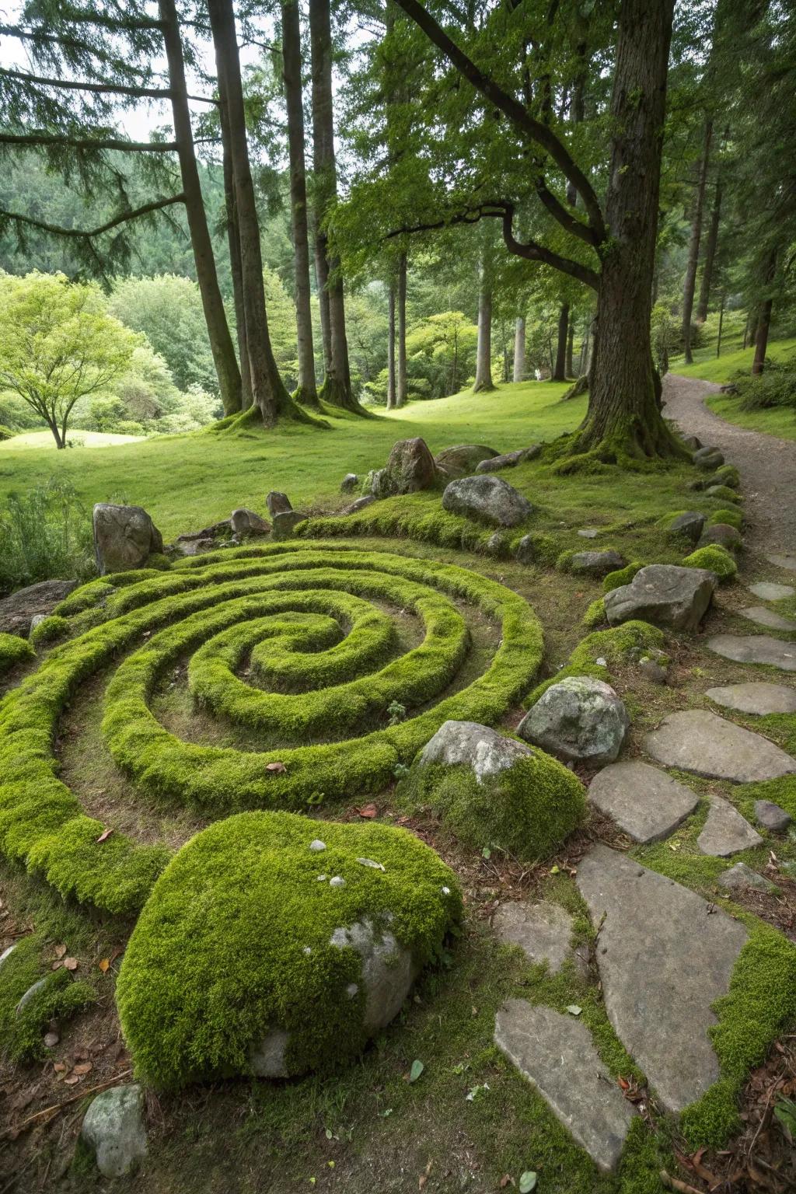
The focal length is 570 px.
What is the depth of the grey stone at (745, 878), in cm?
222.9
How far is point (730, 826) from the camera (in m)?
2.479
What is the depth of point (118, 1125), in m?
1.659
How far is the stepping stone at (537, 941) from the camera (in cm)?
216.2
